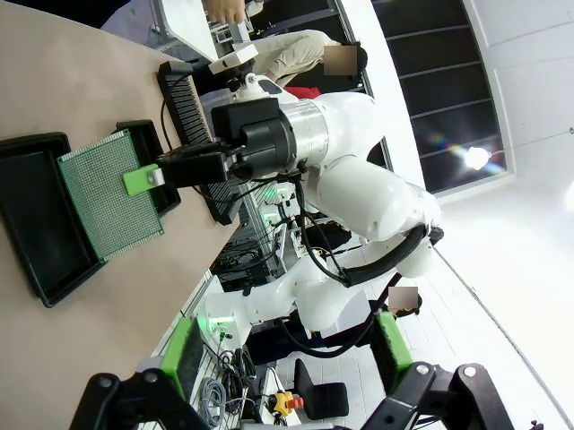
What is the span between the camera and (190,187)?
0.805 metres

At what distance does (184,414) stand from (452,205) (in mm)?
5390

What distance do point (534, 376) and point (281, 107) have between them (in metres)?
2.777

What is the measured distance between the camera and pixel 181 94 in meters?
0.826

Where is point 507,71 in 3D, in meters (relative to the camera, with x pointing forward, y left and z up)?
(3.808, -3.395, 2.297)

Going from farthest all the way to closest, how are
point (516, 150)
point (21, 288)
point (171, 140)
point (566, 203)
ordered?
point (516, 150)
point (566, 203)
point (171, 140)
point (21, 288)

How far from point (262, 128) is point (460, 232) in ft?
14.513

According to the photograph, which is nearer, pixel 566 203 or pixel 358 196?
pixel 358 196

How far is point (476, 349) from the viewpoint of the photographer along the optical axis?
2.363m

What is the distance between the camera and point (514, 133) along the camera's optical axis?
417.1cm

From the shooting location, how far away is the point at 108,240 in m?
0.303

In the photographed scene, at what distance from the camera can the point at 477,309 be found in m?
2.759

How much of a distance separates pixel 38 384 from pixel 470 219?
16.027 ft

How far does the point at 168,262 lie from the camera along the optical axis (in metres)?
0.603

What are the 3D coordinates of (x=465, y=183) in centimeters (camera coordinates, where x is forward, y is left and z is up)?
(496.0, -305.8, 62.5)

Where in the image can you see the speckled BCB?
[106,196]

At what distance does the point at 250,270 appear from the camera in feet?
7.422

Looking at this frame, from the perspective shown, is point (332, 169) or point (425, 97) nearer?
point (332, 169)
